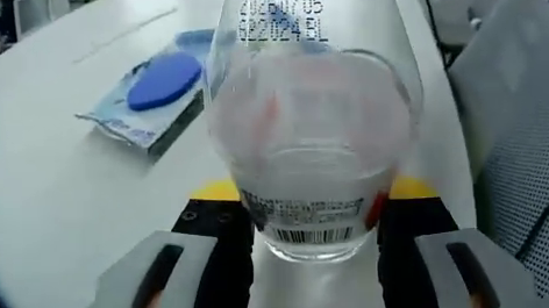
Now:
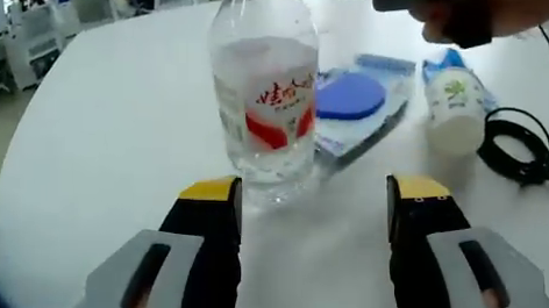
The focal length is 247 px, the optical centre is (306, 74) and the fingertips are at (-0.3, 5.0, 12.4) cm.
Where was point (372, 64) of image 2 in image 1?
[194, 40]
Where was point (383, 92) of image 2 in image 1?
[198, 67]
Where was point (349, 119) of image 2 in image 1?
[164, 104]
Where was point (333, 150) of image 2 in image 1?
[142, 142]
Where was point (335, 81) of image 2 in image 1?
[152, 69]
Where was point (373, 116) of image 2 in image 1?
[187, 95]
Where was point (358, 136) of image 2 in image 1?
[169, 120]
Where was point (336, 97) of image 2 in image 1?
[150, 85]
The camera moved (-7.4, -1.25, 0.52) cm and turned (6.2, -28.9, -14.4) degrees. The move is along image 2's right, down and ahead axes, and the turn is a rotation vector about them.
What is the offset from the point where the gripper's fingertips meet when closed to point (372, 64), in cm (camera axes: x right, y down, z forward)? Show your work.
In image 1: (194, 40)
Lens distortion: too large to triangulate
Depth ≈ 36.0 cm
Right of the camera ≈ 9.9 cm
Down from the camera ≈ -1.4 cm
Offset = (right, down, depth) - fingertips = (9.9, -1.4, 36.0) - (-0.3, 5.0, 12.4) = (10.2, -6.4, 23.6) cm
Would the fingertips close on that exact spot? no
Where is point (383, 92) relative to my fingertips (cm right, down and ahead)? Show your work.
In image 1: (198, 67)
Lens distortion: too large to triangulate
Depth ≈ 29.3 cm
Right of the camera ≈ 9.5 cm
Down from the camera ≈ 2.2 cm
Offset = (right, down, depth) - fingertips = (9.5, 2.2, 29.3) - (-0.3, 5.0, 12.4) = (9.8, -2.8, 16.9) cm
Would the fingertips close on that exact spot? no
